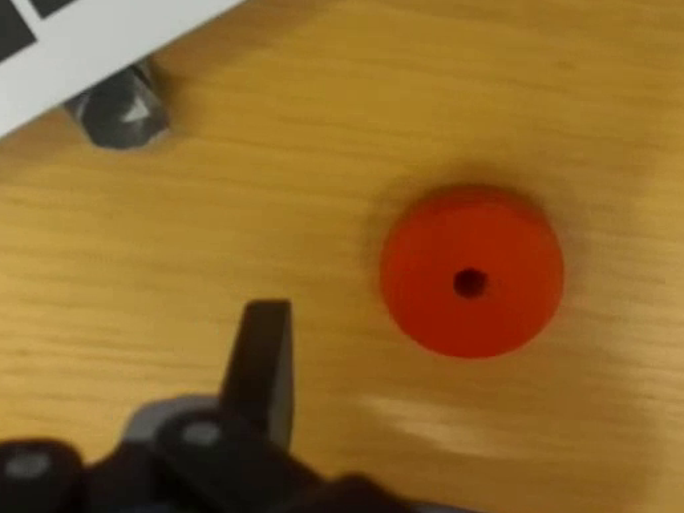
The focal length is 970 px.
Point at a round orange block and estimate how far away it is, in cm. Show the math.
Pixel: (470, 258)
Edge pixels: (380, 272), (563, 272)
Apparent size = 563 - 380 = 183 px
True size: about 3.6 cm
Distance = focal length * true size / apparent size = 970 * 3.6 / 183 = 19.1 cm
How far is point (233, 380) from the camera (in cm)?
12.8
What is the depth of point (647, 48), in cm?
18.3
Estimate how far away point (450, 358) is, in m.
0.215
